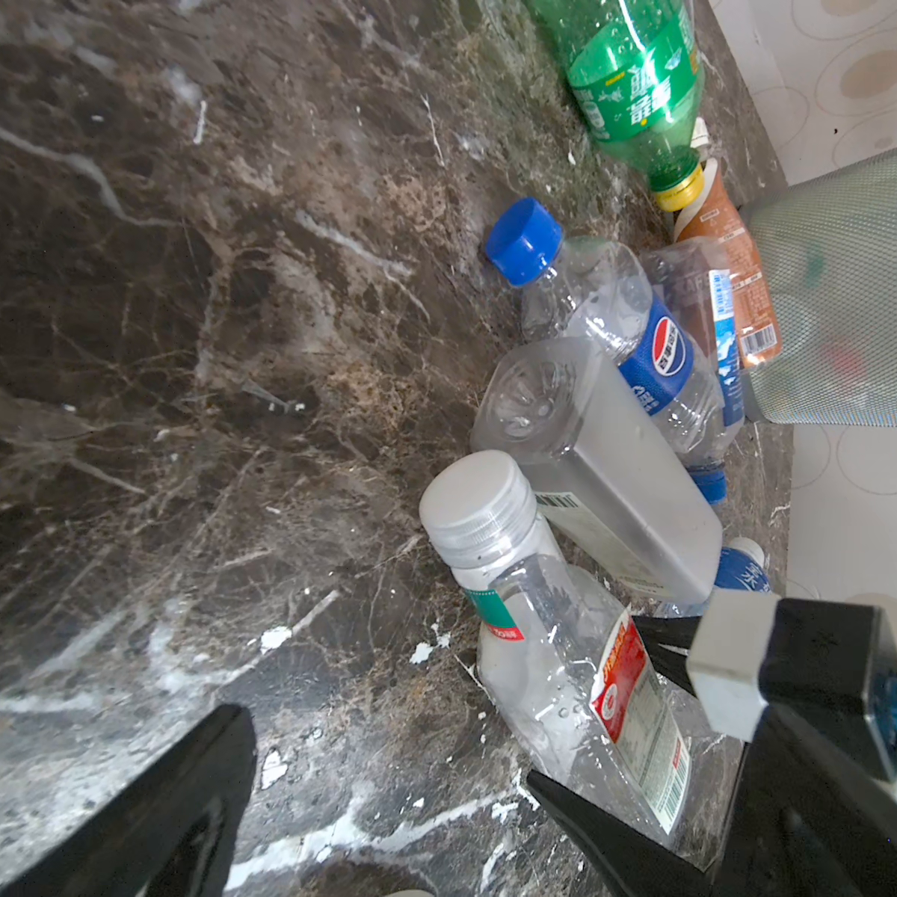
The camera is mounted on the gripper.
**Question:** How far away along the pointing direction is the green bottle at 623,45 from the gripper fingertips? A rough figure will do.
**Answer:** I'd say 23 centimeters.

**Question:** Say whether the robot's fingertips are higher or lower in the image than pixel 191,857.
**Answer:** In the image, the robot's fingertips appear higher than pixel 191,857.

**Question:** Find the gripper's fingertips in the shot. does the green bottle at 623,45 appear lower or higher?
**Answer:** In the shot, the green bottle at 623,45 appears higher than the gripper's fingertips.

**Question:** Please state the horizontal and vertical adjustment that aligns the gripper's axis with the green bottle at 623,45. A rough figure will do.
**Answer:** Shift 6 centimeters right and 14 centimeters up.

